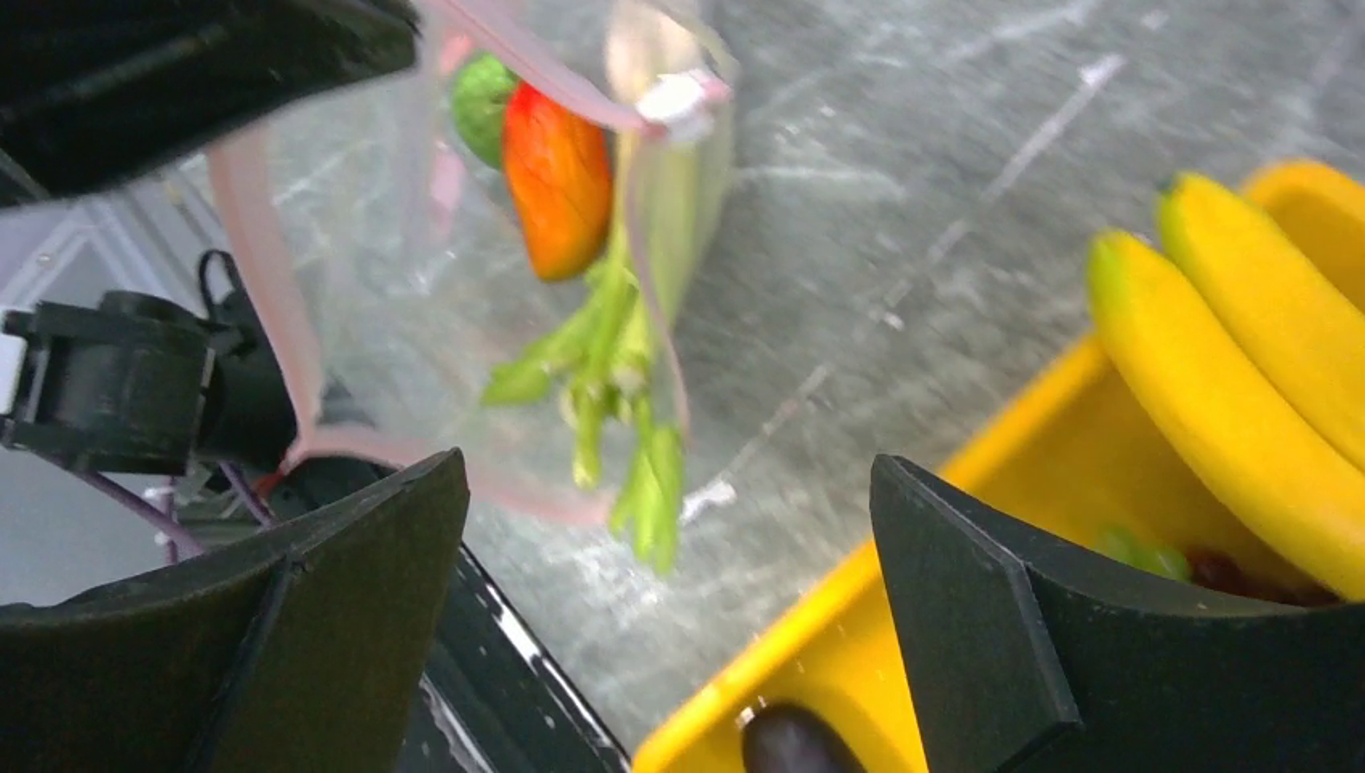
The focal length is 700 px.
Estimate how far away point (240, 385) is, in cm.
39.4
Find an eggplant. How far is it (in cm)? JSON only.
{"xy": [789, 739], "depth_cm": 29.7}
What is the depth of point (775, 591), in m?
0.350
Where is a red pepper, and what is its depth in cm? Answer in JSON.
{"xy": [556, 165], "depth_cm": 35.4}
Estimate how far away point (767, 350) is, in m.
0.375
